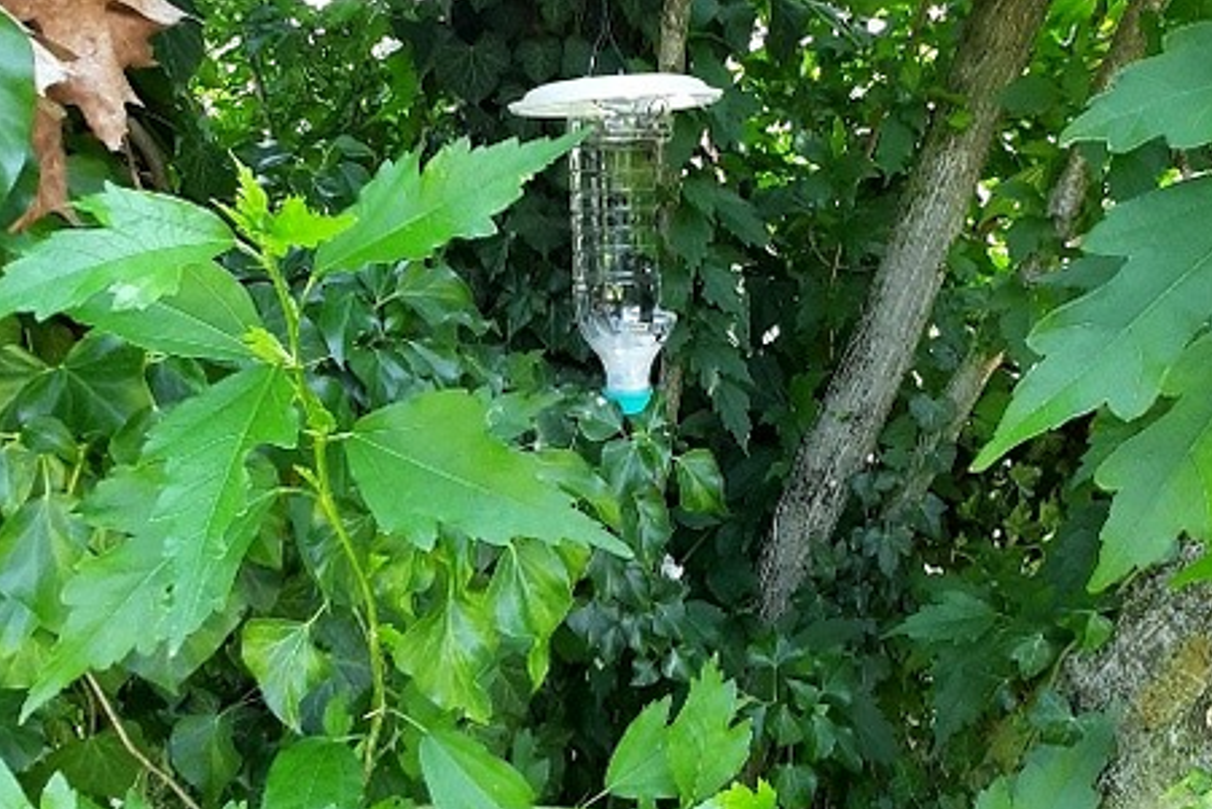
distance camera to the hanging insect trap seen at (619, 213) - 101.4 cm
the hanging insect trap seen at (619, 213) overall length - 22.5 cm
